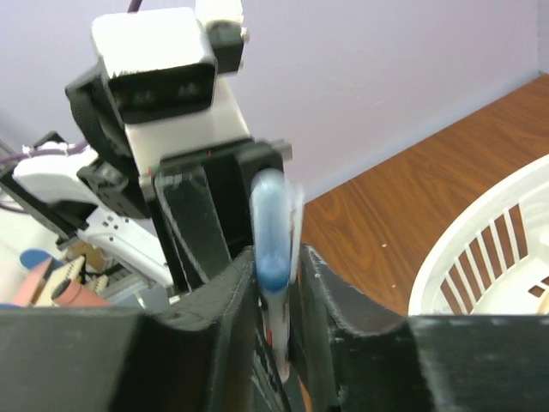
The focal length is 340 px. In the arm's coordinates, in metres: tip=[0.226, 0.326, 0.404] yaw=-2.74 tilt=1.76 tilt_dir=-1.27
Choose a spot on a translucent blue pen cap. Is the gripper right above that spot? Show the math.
Translucent blue pen cap: at (269, 240)
Going straight down, the gripper lands: below the picture
Error right in the picture: about 0.014 m
Error up in the picture: about -0.031 m (measured parallel to the ground, though from here the point appears above the landing spot)
Picture right, in the arm's axes = (cos(yaw), sin(yaw)) = (cos(-2.74), sin(-2.74)) = (-0.920, -0.391)
Picture up, in the arm's axes = (-sin(yaw), cos(yaw)) = (0.391, -0.920)
Move = error right * picture right + error up * picture up = 0.014 * (-0.920, -0.391) + (-0.031) * (0.391, -0.920) = (-0.025, 0.023) m
Target = tip + move = (0.226, 0.326) + (-0.025, 0.023) = (0.201, 0.349) m
Length of the move = sqrt((-0.025)^2 + 0.023^2) = 0.034 m
Lined up (within 0.02 m)? 0.034 >= 0.02, so no
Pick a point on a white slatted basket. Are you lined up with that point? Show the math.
White slatted basket: at (486, 266)
Going straight down, the gripper lands: below the picture
Error right in the picture: about 0.137 m
Error up in the picture: about 0.185 m
Picture right, in the arm's axes = (cos(yaw), sin(yaw)) = (cos(-2.74), sin(-2.74)) = (-0.920, -0.391)
Picture up, in the arm's axes = (-sin(yaw), cos(yaw)) = (0.391, -0.920)
Move = error right * picture right + error up * picture up = 0.137 * (-0.920, -0.391) + 0.185 * (0.391, -0.920) = (-0.054, -0.224) m
Target = tip + move = (0.226, 0.326) + (-0.054, -0.224) = (0.172, 0.102) m
Length of the move = sqrt((-0.054)^2 + (-0.224)^2) = 0.230 m
Lined up (within 0.02 m)? 0.230 >= 0.02, so no
